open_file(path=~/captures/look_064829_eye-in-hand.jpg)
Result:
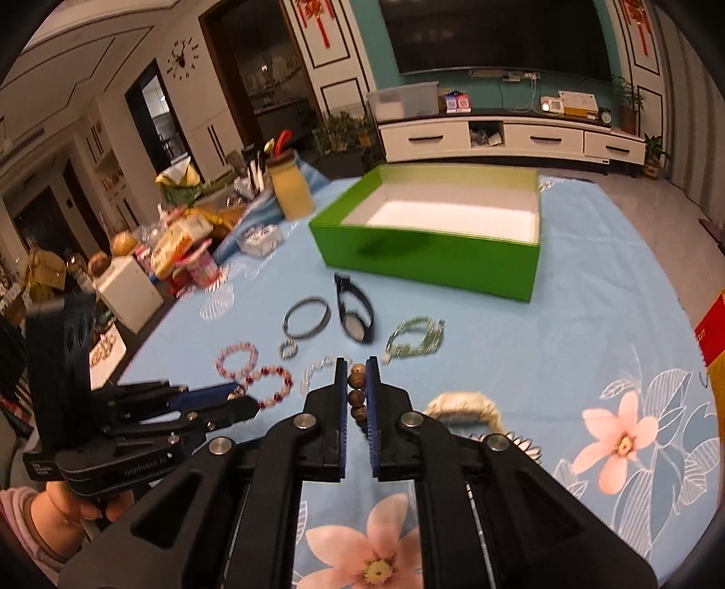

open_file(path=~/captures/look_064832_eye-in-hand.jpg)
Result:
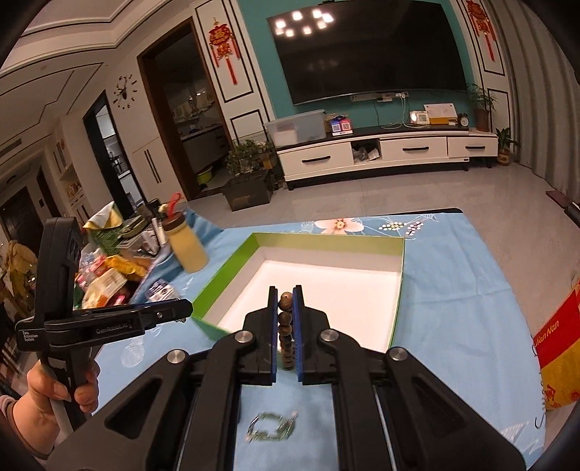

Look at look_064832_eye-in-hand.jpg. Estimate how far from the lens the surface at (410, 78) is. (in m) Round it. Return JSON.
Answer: {"estimate_m": 1.33}
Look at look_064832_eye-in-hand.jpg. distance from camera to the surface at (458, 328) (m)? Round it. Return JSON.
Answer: {"estimate_m": 0.21}
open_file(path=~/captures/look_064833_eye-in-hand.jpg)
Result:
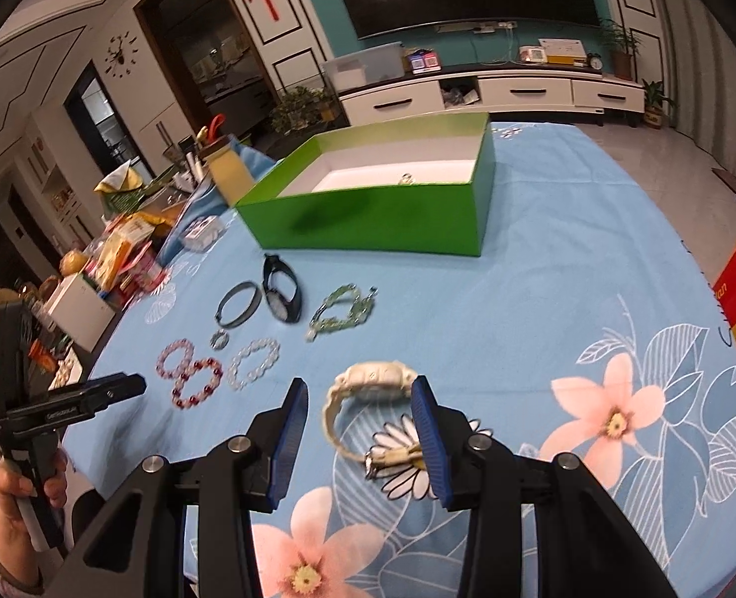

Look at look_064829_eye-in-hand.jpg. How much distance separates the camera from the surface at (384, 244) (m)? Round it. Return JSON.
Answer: {"estimate_m": 0.31}
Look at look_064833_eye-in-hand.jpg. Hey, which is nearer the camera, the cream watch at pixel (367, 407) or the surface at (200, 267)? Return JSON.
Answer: {"estimate": "cream watch at pixel (367, 407)"}
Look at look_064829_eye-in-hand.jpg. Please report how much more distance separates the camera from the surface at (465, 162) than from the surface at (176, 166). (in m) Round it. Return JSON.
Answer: {"estimate_m": 1.10}
